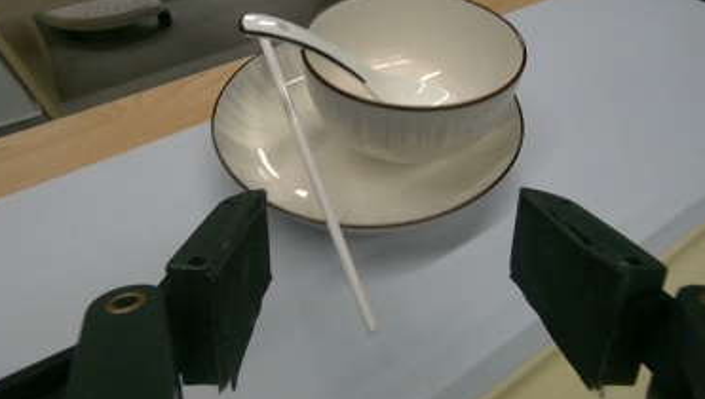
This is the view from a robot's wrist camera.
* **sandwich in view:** N
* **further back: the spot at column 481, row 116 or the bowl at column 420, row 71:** bowl at column 420, row 71
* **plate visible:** Y
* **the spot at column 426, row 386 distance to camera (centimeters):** 17.2
